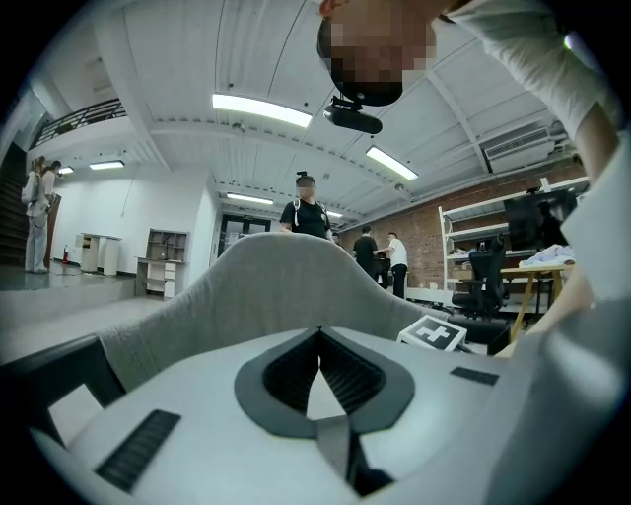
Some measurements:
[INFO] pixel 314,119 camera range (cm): 177
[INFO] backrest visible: yes
